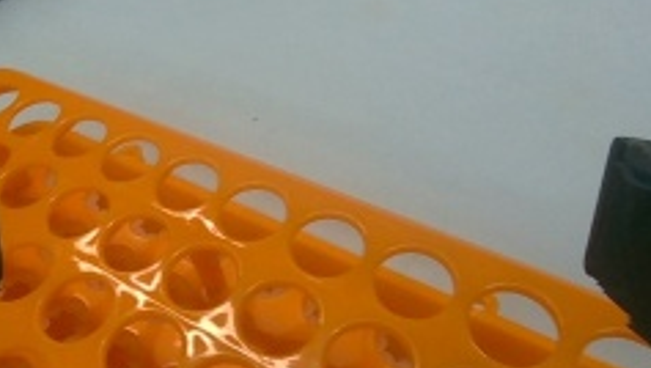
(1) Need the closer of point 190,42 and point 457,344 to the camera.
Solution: point 457,344
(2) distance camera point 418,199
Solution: ~218 millimetres
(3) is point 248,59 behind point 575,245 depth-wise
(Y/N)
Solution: Y
